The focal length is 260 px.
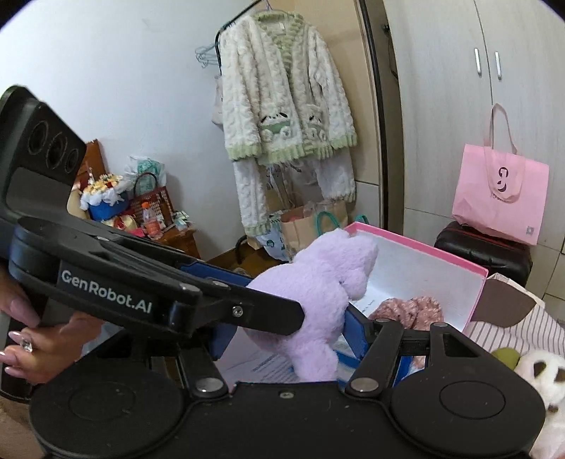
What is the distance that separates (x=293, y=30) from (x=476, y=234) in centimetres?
102.7

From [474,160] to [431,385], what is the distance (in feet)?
2.884

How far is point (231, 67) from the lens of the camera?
763 mm

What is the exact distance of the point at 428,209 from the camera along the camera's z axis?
924 millimetres

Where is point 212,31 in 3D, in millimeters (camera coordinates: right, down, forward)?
(-424, -1258, 1084)

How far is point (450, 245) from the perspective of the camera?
0.722 metres

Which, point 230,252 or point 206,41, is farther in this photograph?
point 230,252

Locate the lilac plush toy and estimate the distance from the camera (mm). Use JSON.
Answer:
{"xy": [318, 293], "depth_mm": 138}

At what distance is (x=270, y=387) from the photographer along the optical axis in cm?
5.7

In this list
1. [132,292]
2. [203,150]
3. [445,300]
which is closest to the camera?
[132,292]

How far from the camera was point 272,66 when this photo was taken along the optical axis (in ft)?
2.645

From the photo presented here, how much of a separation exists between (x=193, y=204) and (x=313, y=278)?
57.50 inches

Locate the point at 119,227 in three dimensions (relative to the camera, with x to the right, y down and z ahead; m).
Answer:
(-0.775, -0.100, 1.048)

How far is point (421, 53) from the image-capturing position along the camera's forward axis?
24.76 inches

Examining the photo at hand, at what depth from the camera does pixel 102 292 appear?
0.206 feet

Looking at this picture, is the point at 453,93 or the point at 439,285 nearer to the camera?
the point at 439,285

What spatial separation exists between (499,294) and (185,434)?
1.752 ft

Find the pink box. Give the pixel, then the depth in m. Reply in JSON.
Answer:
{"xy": [424, 247], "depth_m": 0.298}

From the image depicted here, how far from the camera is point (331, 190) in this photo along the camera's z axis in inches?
49.06
